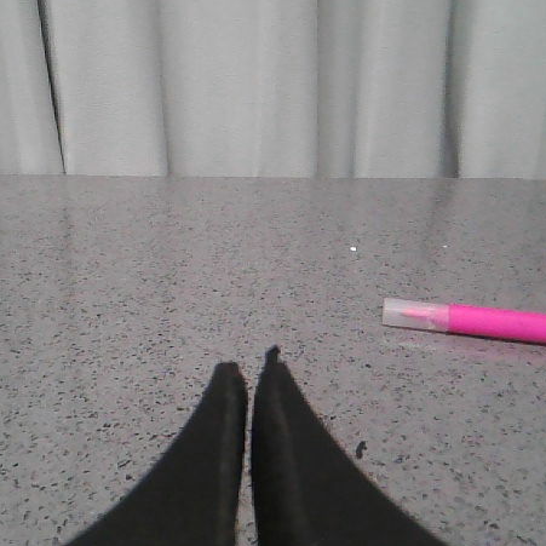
### Lateral shift needed to align the end effector with the pen seen at x=509, y=325? [inches] Round it.
6in right

### Is the pen seen at x=509, y=325 still farther away than 10in along the line the tool tip is pointing?
no

